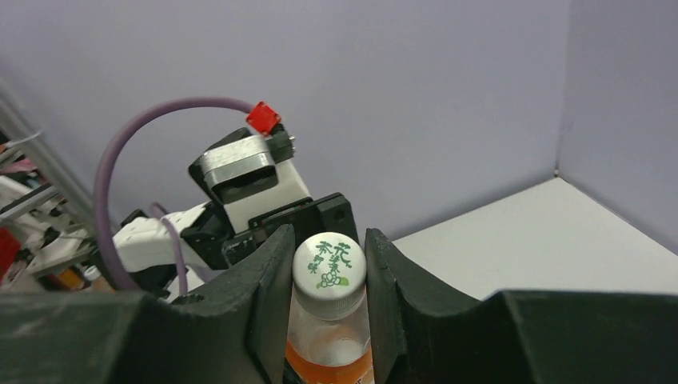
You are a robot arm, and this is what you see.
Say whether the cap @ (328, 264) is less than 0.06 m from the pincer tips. Yes.
